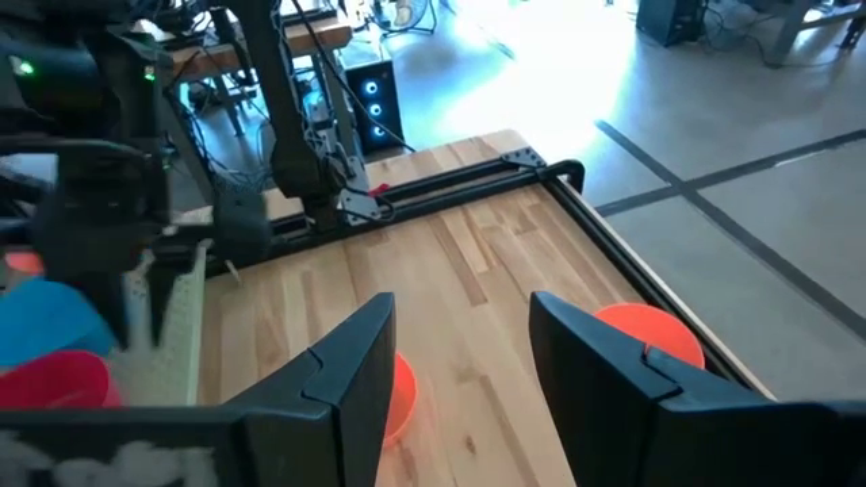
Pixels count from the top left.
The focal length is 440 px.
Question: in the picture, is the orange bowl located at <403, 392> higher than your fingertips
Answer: No.

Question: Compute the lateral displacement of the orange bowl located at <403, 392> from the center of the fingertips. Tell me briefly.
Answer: About 0.042 m to the left.

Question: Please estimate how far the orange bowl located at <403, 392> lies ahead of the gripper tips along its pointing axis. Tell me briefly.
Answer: Close to 0.312 m.

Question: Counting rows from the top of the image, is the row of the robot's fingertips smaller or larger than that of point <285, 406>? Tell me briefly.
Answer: The row number is smaller for the robot's fingertips.

